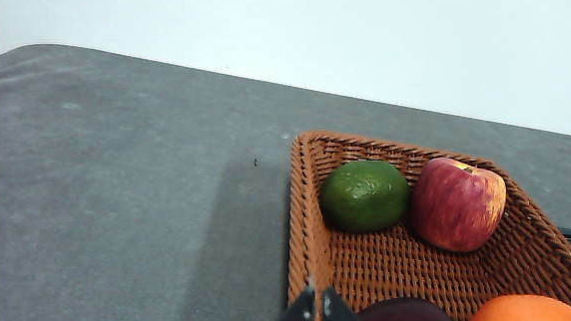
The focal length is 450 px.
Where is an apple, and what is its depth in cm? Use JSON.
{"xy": [459, 198], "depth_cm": 33.9}
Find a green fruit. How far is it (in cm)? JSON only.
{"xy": [365, 191], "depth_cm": 34.3}
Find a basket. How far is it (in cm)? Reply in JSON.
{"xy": [527, 258], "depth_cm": 33.5}
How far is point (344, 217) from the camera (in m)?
0.347
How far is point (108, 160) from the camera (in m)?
0.417
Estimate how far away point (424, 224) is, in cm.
36.0
